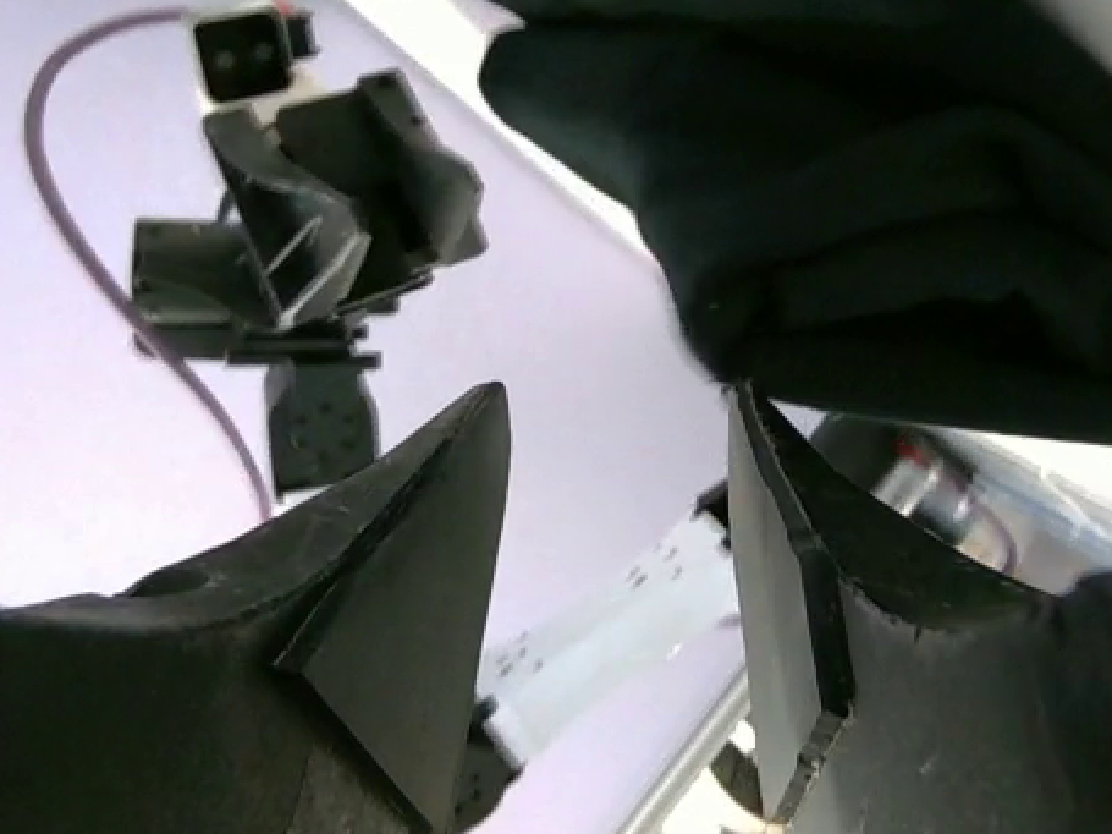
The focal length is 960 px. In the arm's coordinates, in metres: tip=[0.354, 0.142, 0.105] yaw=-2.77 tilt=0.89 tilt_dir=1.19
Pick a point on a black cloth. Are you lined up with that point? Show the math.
Black cloth: pixel (910, 214)
Where the gripper would land if lowered straight down: (952, 6)
Offset right in the image: about 0.019 m (measured parallel to the ground, though from here the point appears left of the landing spot)
Offset up in the image: about -0.021 m
Image right, in the arm's axes = (cos(yaw), sin(yaw)) = (cos(-2.77), sin(-2.77)) = (-0.932, -0.363)
Image up, in the arm's axes = (-sin(yaw), cos(yaw)) = (0.363, -0.932)
Move = offset right * image right + offset up * image up = 0.019 * (-0.932, -0.363) + (-0.021) * (0.363, -0.932) = (-0.025, 0.013) m
Target = tip + move = (0.354, 0.142) + (-0.025, 0.013) = (0.329, 0.155) m
Distance to move = sqrt((-0.025)^2 + 0.013^2) = 0.028 m
Lined up (within 0.02 m)? 0.028 >= 0.02, so no
